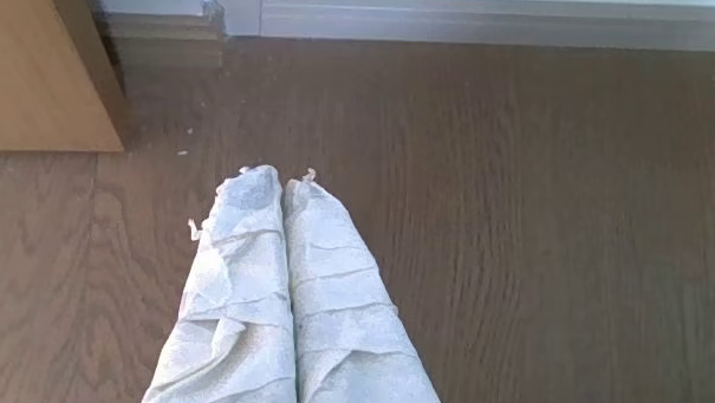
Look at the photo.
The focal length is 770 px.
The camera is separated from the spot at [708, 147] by 78 centimetres.
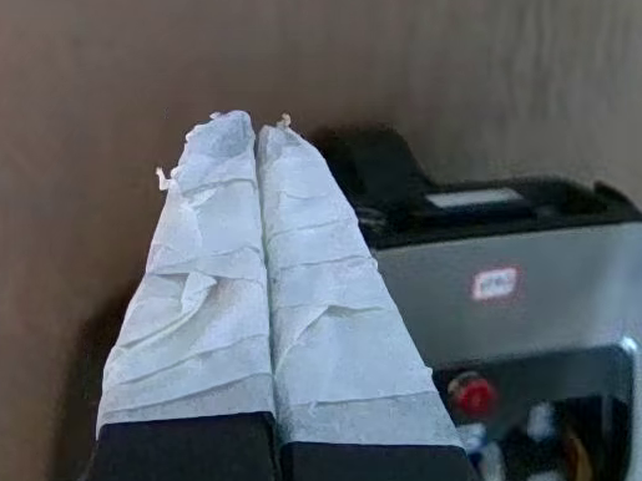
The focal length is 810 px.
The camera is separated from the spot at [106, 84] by 63 centimetres.
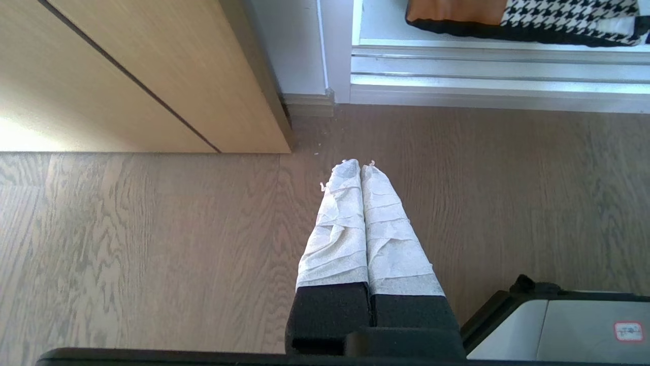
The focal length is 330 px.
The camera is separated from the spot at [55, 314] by 66 centimetres.
